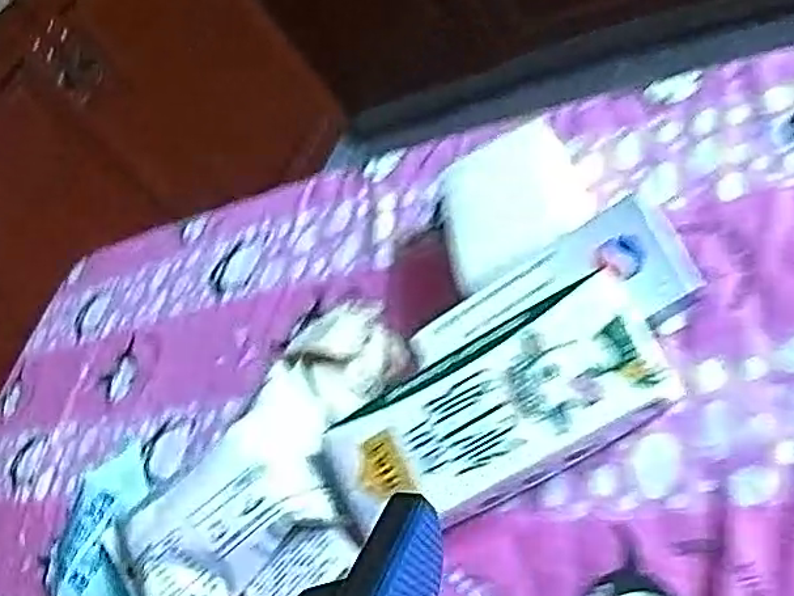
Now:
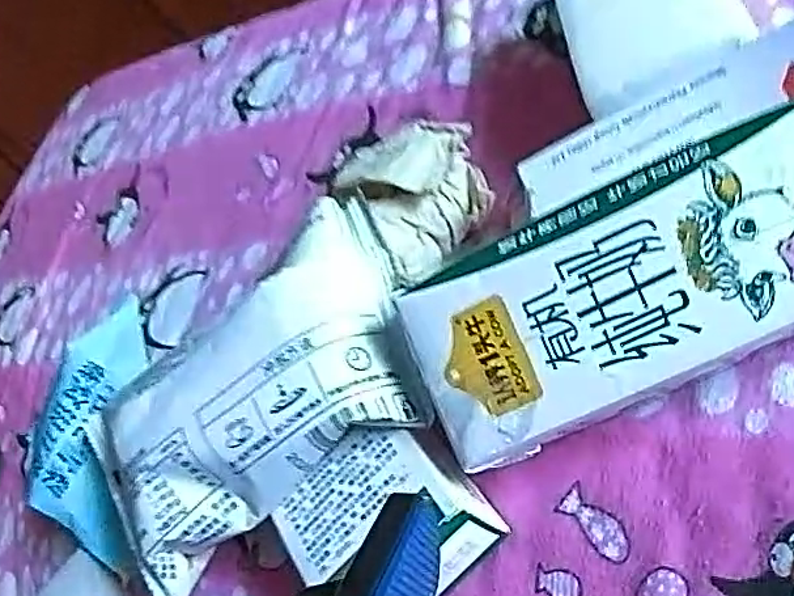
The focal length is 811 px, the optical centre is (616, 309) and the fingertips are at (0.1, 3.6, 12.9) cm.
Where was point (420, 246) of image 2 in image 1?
[345, 396]
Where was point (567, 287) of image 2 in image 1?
[433, 420]
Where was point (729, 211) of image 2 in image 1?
[537, 360]
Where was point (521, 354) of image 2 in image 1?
[405, 468]
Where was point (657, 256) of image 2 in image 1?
[491, 394]
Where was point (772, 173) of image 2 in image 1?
[568, 331]
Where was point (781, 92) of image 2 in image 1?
[589, 268]
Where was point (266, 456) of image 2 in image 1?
[238, 547]
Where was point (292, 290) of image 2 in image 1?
[254, 428]
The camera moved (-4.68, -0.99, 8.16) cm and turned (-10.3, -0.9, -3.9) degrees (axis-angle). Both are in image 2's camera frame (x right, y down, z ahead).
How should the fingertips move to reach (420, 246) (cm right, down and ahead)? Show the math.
Match in image 1: (345, 396)
Lens distortion: too large to triangulate
Depth by eye ~ 24.8 cm
Right of the camera = (x - centre x) * depth / focal length = (420 - 616) * 24.8 / 811 = -6.0 cm
Down from the camera = (y - centre y) * depth / focal length = (246 - 309) * 24.8 / 811 = -1.9 cm
Offset = (right, down, depth) - fingertips = (-6.0, -1.9, 24.8) - (0.1, 3.6, 12.9) = (-6.1, -5.5, 11.9) cm
Would the fingertips close on that exact spot? no
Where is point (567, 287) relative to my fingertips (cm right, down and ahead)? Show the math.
Match in image 1: (433, 420)
Lens distortion: small
Corrected for the turn = (433, 420) rotated by (10.3, 0.9, 3.9) degrees = (445, 261)
Parallax in x = 445 - 567 = -122 px
Pixels from centre = 445 - 616 = -171 px
Depth = (focal length * move right - pixels from centre * move ahead) / parallax = (811 * (-4.68) - (-171) * 8.16) / (-122) = (-3795.48 - (-1395.36)) / (-122) = -2400.12 / (-122) = 19.7 cm
Right of the camera = (x - centre x) * depth / focal length = (567 - 616) * 19.7 / 811 = -1.2 cm
Down from the camera = (y - centre y) * depth / focal length = (287 - 309) * 19.7 / 811 = -0.5 cm
Offset = (right, down, depth) - fingertips = (-1.2, -0.5, 19.7) - (0.1, 3.6, 12.9) = (-1.3, -4.1, 6.8) cm
Would the fingertips close on that exact spot? no
